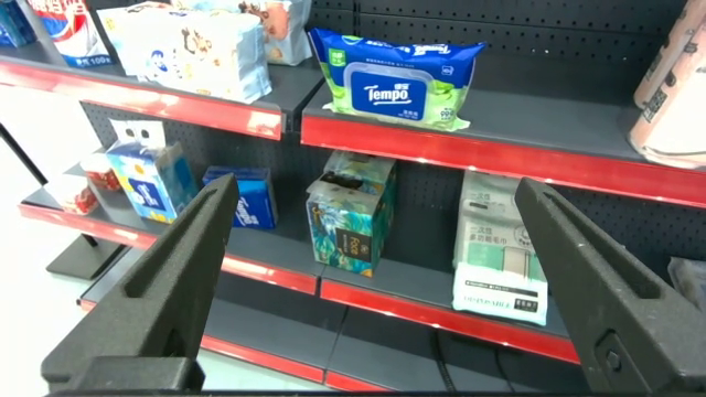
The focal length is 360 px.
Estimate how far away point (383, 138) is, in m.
0.489
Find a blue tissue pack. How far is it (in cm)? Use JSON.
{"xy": [256, 211], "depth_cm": 82.5}
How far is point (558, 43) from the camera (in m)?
0.624
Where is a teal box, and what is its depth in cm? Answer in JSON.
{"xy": [351, 193], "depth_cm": 67.3}
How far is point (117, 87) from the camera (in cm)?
56.6
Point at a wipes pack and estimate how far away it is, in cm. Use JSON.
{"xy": [395, 83], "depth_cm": 43.6}
